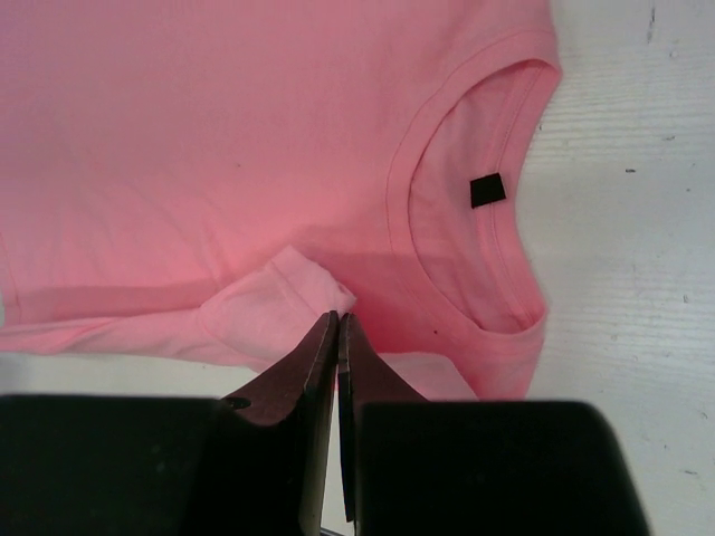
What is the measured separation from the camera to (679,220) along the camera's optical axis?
221 mm

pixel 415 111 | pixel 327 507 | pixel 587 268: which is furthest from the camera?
pixel 415 111

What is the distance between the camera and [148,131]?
1.199 ft

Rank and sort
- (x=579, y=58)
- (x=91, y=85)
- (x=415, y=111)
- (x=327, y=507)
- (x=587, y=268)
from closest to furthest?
(x=327, y=507), (x=579, y=58), (x=587, y=268), (x=415, y=111), (x=91, y=85)

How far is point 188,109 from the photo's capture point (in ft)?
1.123

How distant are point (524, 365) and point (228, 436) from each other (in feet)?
0.883

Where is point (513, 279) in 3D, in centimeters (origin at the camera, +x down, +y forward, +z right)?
(0.3, 26.3, 9.4)

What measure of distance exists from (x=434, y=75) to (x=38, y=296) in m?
0.500

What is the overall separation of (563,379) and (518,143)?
0.469 ft

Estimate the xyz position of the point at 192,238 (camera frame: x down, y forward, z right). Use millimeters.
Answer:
(-31, 372, -141)

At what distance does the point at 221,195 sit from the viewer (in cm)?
34.7

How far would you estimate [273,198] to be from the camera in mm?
326

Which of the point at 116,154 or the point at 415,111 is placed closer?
the point at 415,111

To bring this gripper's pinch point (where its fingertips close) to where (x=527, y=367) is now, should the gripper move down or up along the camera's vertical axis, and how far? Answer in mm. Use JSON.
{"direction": "down", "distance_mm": 42}

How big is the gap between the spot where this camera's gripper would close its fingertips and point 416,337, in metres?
0.160

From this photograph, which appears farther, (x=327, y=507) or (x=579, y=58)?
(x=579, y=58)

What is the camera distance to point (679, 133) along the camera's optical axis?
21.3 centimetres

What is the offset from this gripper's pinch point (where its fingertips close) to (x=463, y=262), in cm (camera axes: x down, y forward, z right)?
(-2.4, 12.6, 7.2)

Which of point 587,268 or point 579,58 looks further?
point 587,268

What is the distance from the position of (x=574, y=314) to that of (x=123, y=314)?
0.405m

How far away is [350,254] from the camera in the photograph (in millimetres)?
309

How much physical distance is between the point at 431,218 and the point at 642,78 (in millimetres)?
129

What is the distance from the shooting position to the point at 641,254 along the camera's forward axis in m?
0.232

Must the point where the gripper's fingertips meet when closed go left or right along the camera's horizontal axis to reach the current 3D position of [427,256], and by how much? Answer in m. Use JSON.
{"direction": "right", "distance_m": 0.051}

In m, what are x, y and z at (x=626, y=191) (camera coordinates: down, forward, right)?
(-0.044, 0.229, 0.142)

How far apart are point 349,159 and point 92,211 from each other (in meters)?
0.284

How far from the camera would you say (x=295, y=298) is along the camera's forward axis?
26.8 cm
